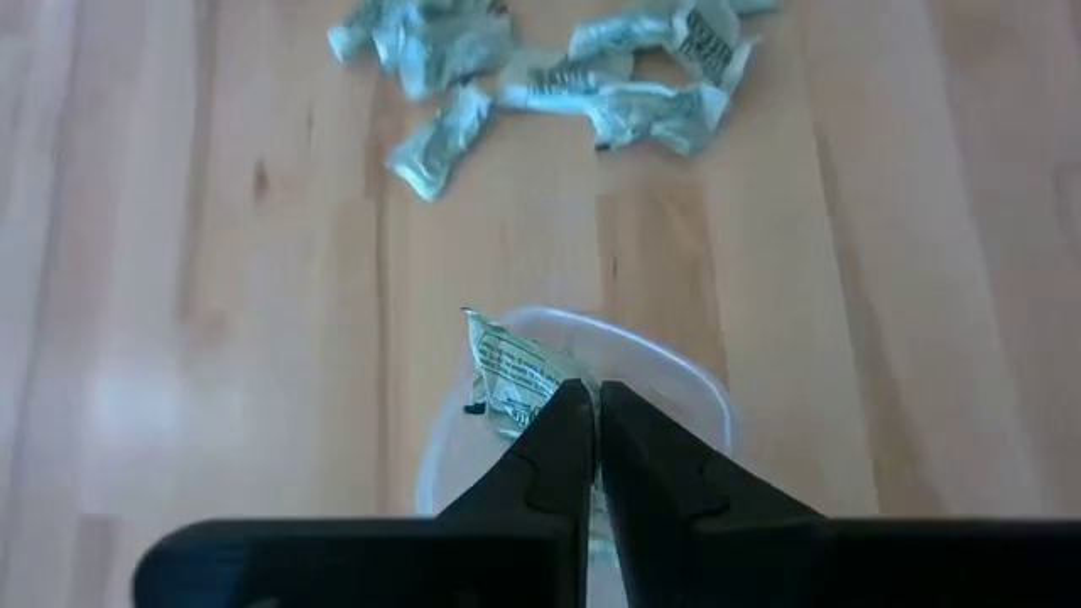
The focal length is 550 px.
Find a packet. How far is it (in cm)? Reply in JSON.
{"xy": [426, 154], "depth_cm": 24.7}
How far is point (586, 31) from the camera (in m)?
0.231
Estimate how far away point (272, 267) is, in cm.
26.3
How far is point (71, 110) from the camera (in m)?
0.323
